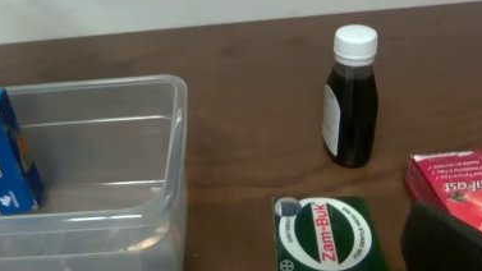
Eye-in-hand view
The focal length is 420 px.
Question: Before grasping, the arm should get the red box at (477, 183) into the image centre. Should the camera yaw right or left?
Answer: right

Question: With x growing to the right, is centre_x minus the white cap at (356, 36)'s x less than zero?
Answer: yes

